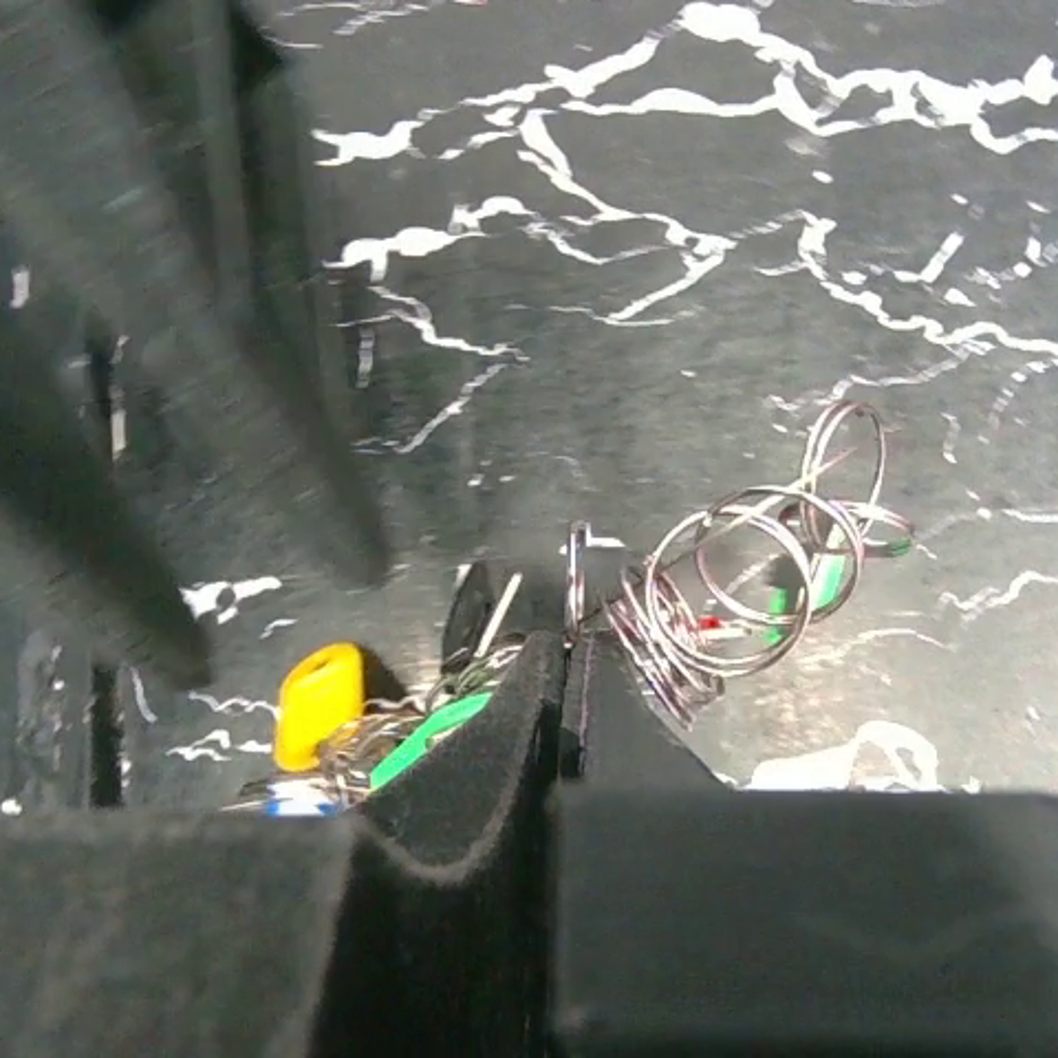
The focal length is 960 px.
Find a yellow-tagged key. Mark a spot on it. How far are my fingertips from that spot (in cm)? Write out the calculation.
Where the fingertips would meet: pixel (570, 652), depth ≈ 14.9 cm
Yellow-tagged key: pixel (325, 688), depth ≈ 24.3 cm
Ahead = object depth − fingertip depth = 24.3 − 14.9 = 9.4 cm
Right of the fingertips ≈ -6.8 cm
Down from the fingertips ≈ 2.1 cm
Total distance = √(ahead² + right² + down²) = √(9.4² + (-6.8)² + 2.1²) = 11.8 cm
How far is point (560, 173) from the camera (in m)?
0.277
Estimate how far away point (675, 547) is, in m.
0.259
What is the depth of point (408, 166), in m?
0.279
